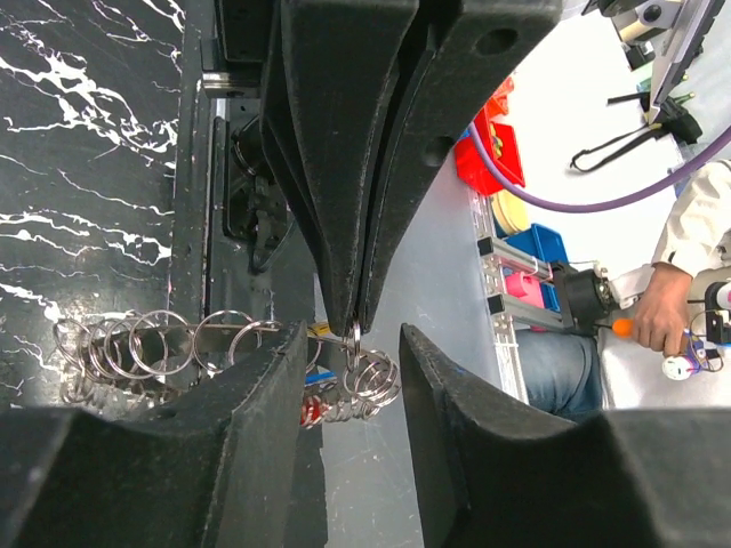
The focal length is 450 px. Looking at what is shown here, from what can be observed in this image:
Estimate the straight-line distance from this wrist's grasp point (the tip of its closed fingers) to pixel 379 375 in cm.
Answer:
4.9

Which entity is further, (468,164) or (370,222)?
(468,164)

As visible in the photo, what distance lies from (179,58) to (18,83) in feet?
0.510

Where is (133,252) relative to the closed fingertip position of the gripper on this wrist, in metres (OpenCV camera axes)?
(-0.175, -0.038, 0.202)

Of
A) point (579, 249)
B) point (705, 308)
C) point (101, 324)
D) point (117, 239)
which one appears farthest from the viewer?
point (579, 249)

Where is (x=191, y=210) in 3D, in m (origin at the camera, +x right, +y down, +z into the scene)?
(-0.150, -0.061, 0.403)

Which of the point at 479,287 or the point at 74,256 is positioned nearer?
the point at 74,256

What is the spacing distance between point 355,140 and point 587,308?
97.0 centimetres

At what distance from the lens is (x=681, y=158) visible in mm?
2023

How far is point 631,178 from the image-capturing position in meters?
2.121

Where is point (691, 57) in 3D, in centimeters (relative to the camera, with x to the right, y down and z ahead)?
(40.7, -26.8, 53.9)

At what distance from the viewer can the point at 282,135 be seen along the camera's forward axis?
0.432 ft

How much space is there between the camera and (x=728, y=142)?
28.4 cm

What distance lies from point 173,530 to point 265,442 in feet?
0.112

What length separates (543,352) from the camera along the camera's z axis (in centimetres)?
89.3

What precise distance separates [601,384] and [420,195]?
98.4 cm

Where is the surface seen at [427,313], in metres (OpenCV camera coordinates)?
(0.098, 0.050, 0.625)

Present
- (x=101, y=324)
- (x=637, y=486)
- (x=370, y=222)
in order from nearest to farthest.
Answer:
(x=637, y=486) → (x=370, y=222) → (x=101, y=324)

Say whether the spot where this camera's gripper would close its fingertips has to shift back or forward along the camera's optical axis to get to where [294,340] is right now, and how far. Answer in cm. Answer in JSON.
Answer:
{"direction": "back", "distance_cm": 2.6}

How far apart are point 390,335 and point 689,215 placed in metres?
0.649

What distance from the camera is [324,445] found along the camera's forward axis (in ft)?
1.409

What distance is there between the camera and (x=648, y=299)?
2.646 feet

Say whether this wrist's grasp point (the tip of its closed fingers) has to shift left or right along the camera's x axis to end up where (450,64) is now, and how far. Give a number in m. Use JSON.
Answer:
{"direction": "right", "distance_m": 0.020}

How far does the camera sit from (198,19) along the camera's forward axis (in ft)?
1.574

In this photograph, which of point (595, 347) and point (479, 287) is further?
point (595, 347)

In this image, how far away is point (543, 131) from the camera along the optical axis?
2452 millimetres

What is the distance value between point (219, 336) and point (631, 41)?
304.7 centimetres
